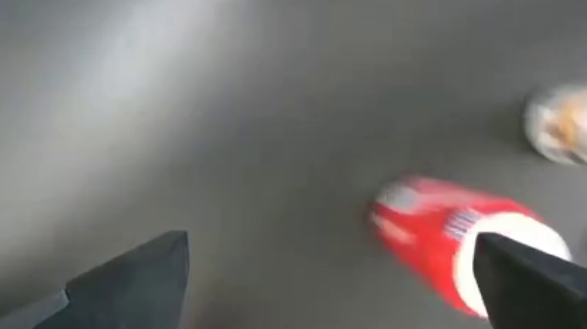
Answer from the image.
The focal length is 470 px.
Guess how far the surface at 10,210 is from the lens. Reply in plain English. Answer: I'd say 0.315 m.
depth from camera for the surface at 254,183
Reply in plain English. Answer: 0.337 m, roughly.
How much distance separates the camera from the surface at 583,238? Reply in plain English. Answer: The surface at 583,238 sits about 0.381 m away.
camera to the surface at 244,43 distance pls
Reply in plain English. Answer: About 0.325 m.
